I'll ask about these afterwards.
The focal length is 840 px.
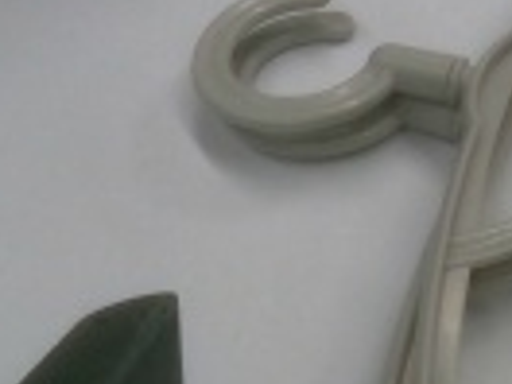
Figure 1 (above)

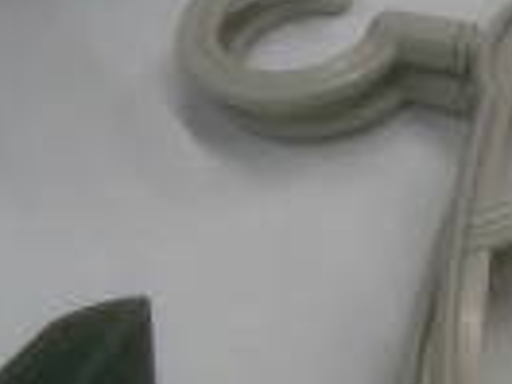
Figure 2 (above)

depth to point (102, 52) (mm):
262
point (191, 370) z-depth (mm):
188
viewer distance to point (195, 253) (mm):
208
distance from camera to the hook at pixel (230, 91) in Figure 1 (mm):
251
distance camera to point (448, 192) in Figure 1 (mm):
211
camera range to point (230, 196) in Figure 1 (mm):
242
